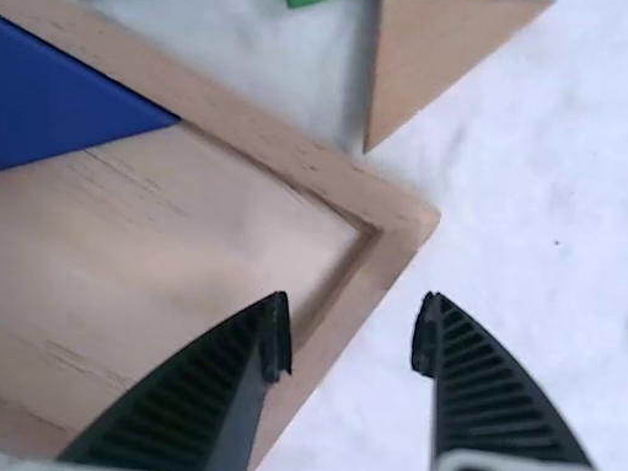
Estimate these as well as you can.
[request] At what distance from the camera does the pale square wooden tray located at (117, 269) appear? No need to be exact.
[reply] 0.15 metres
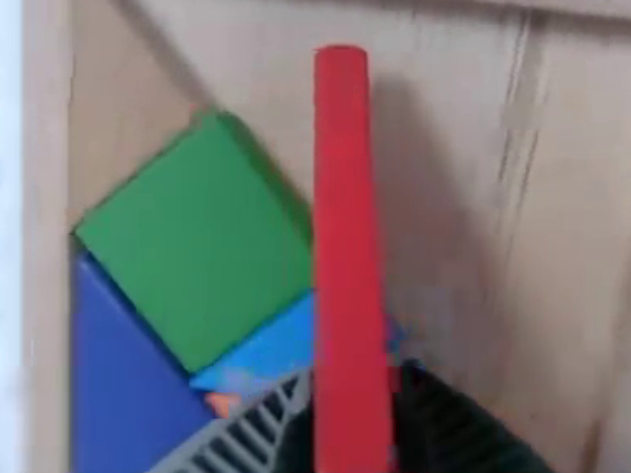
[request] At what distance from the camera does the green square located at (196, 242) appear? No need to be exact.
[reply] 0.14 metres
